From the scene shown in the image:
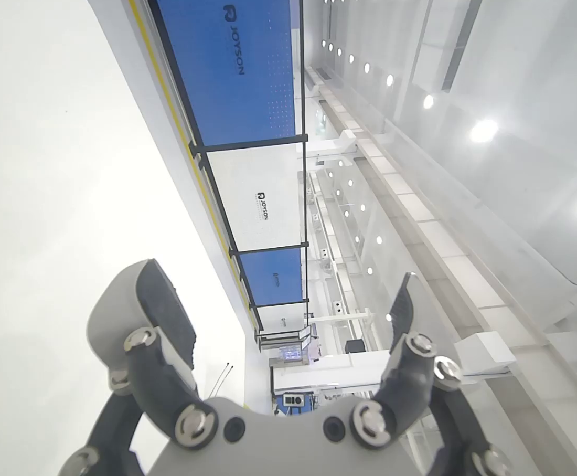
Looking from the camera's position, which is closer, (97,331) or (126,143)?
(97,331)

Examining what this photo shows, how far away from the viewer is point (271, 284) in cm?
329.3

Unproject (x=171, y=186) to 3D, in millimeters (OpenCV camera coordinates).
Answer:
(-237, -102, 486)

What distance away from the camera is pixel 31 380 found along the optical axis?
17.1cm

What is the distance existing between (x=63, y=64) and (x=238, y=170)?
2.133 metres

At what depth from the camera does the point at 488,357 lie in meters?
2.468

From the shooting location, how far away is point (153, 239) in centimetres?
39.2

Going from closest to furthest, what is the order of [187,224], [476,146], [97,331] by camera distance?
[97,331], [187,224], [476,146]

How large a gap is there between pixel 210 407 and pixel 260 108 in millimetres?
2365

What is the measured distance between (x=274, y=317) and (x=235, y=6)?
3.503 meters

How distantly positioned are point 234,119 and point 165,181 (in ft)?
6.445

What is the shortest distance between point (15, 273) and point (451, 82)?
4847 mm

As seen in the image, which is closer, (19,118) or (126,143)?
(19,118)

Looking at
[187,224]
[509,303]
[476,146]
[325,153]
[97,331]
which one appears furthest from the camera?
[325,153]

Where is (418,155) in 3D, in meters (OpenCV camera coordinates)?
(2.276, -1.438, 4.379)

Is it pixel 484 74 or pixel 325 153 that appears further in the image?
pixel 325 153

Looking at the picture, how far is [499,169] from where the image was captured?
119.75 inches

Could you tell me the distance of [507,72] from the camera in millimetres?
2837

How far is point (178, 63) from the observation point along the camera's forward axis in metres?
1.932

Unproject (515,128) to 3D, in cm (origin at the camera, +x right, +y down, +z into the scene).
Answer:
(256.9, -123.3, 281.0)

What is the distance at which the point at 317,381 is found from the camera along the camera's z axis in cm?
353.1

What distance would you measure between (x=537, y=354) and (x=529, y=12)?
3585mm

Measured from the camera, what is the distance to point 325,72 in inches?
272.43
